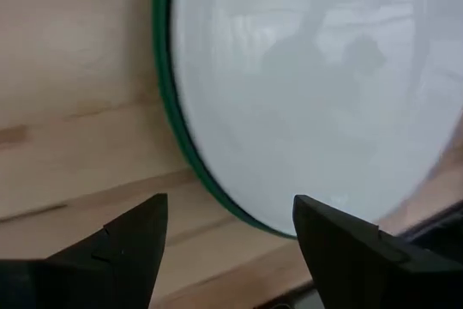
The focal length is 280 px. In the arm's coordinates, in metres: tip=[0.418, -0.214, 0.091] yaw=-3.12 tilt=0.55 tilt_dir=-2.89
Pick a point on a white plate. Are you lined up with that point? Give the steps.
White plate: at (323, 84)
Going straight down, the gripper lands at: (162, 167)
Error right in the picture ≈ 0.102 m
Error up in the picture ≈ 0.048 m
Picture right, in the arm's axes = (cos(yaw), sin(yaw)) = (cos(-3.12), sin(-3.12)) = (-1.000, -0.022)
Picture up, in the arm's axes = (-sin(yaw), cos(yaw)) = (0.022, -1.000)
Move = error right · picture right + error up · picture up = 0.102 · (-1.000, -0.022) + 0.048 · (0.022, -1.000) = (-0.101, -0.050) m
Goal = tip + move = (0.418, -0.214) + (-0.101, -0.050) = (0.317, -0.264) m
Length of the move = √((-0.101)² + (-0.050)²) = 0.113 m
Lined up (within 0.02 m)? 0.113 ≥ 0.02, so no
